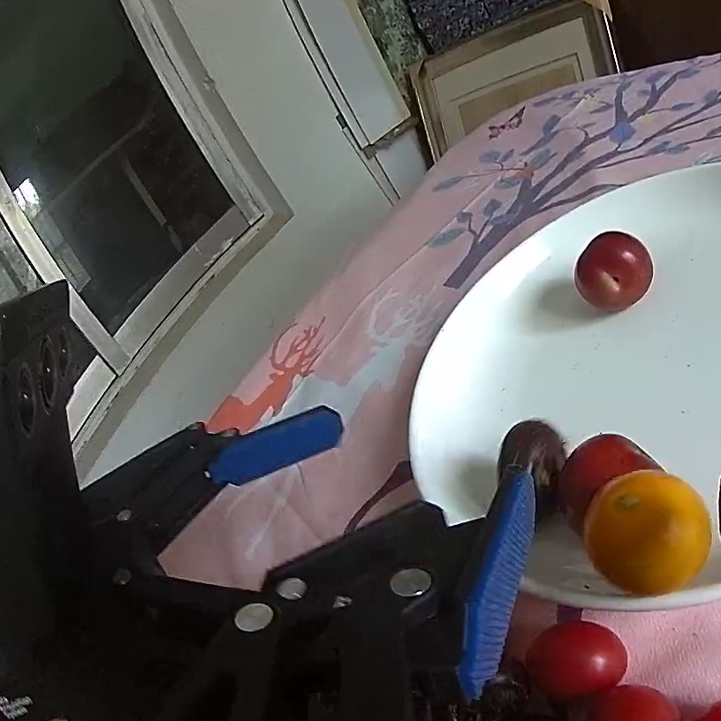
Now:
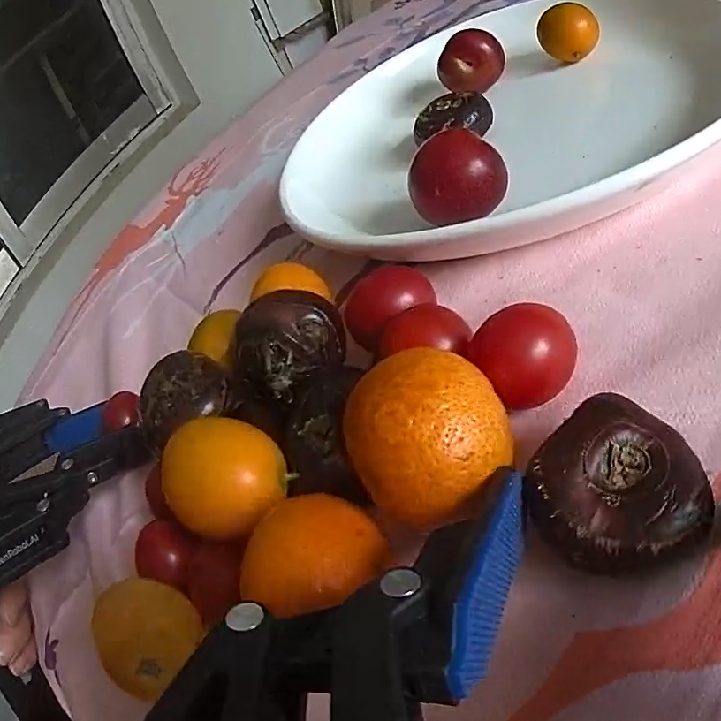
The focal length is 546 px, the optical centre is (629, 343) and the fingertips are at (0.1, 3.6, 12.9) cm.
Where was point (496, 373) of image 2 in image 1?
out of view
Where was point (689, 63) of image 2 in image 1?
out of view
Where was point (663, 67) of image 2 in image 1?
out of view
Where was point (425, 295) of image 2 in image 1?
[618, 659]
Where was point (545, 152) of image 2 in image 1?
[717, 428]
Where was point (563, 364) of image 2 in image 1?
out of view
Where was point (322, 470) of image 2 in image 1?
out of view
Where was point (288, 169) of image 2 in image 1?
[415, 414]
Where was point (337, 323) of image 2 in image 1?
[523, 680]
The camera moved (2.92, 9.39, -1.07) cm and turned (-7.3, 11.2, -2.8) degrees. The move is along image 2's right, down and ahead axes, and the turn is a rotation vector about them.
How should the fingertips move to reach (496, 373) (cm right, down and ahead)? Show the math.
Same point in image 1: out of view, so can't triangulate
Depth ~ 14.3 cm
Right of the camera = (x - centre x) * depth / focal length = (496 - 629) * 14.3 / 546 = -3.5 cm
Down from the camera = (y - centre y) * depth / focal length = (373 - 343) * 14.3 / 546 = 0.8 cm
From the fingertips = (right, down, depth) - fingertips = (-3.5, 0.8, 14.3) - (0.1, 3.6, 12.9) = (-3.6, -2.8, 1.4) cm
Between the fingers? no
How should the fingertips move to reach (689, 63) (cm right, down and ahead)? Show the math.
Same point in image 1: out of view, so can't triangulate
Depth ~ 26.6 cm
Right of the camera ~ 3.3 cm
Down from the camera ~ -15.2 cm
From the fingertips = (right, down, depth) - fingertips = (3.3, -15.2, 26.6) - (0.1, 3.6, 12.9) = (3.2, -18.8, 13.7) cm
Between the fingers? no
